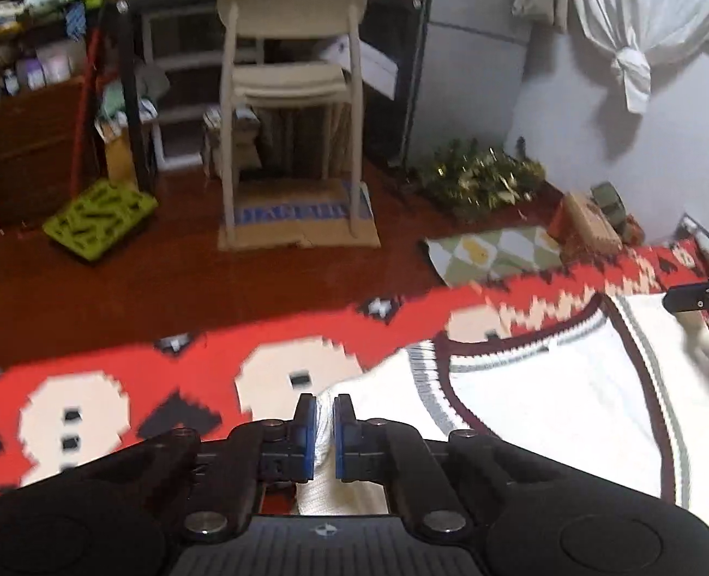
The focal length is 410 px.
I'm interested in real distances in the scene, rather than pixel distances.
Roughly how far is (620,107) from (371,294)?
44.93 inches

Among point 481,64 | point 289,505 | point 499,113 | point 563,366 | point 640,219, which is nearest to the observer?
point 289,505

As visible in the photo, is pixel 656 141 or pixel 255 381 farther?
pixel 656 141

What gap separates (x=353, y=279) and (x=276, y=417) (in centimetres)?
87.8

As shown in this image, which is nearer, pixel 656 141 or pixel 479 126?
pixel 656 141

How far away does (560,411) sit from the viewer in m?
0.206

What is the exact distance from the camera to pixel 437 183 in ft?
4.471

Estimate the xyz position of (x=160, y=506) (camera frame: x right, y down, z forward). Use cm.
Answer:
(-3.7, 4.2, 6.3)

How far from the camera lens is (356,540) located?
0.182 feet

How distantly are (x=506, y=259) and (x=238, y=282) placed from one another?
2.575 ft

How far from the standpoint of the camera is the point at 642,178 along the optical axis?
113.2 cm

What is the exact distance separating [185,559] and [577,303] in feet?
1.063

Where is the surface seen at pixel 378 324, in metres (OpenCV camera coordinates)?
(0.015, 0.023, 0.253)

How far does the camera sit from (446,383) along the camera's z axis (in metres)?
0.214

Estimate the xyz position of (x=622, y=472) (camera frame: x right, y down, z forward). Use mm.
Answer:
(154, 100, 175)

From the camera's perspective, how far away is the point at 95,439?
0.542ft

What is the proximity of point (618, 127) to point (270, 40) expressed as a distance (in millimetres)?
1325

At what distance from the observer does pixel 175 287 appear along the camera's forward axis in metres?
0.975

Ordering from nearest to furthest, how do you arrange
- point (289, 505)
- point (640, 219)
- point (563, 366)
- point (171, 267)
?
point (289, 505) < point (563, 366) < point (171, 267) < point (640, 219)

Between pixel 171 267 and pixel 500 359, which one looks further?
pixel 171 267

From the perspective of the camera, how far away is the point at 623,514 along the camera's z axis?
5.2 centimetres

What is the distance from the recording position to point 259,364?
0.717 feet

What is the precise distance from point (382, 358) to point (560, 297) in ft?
0.547
